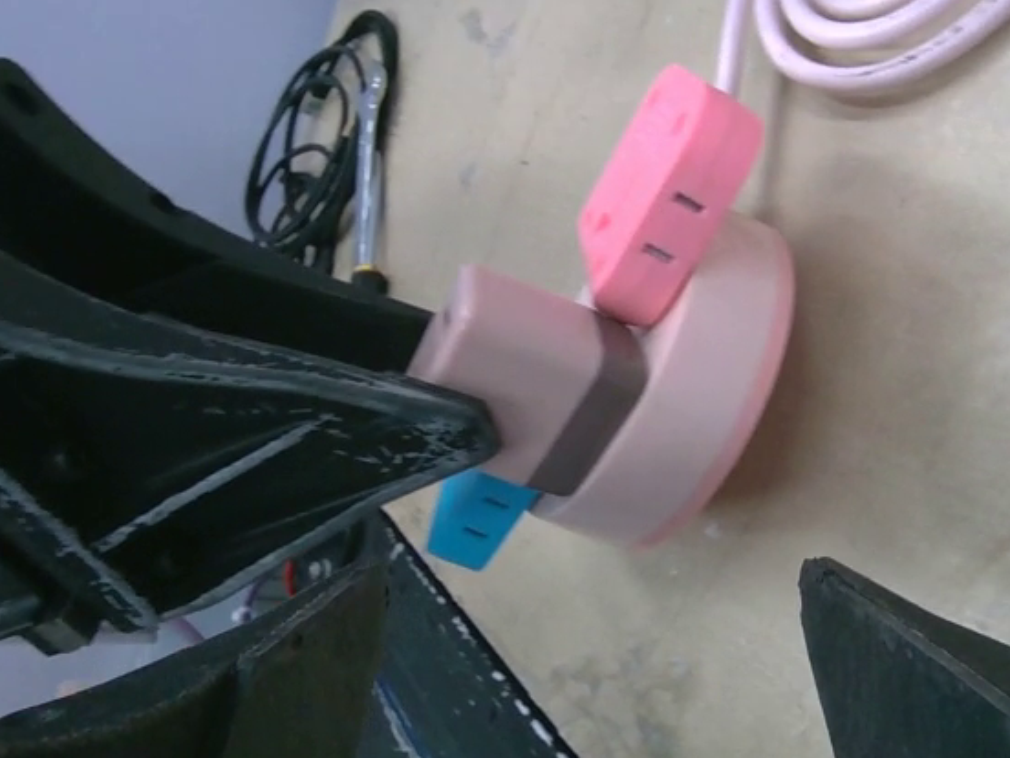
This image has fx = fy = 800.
Q: Which side of the bright pink plug at (688, 149), left or right from the camera's view, can a gripper come in from sideways with no risk of bumping the blue plug at (483, 502)?
A: right
Q: Which way should the bright pink plug at (688, 149) slide to reach the nearer side edge of the photo, right or left?
A: right
Q: If you crop this photo a little at a time from the bottom edge, which of the blue plug at (483, 502) or the bright pink plug at (688, 149) gets cut off first?
A: the blue plug
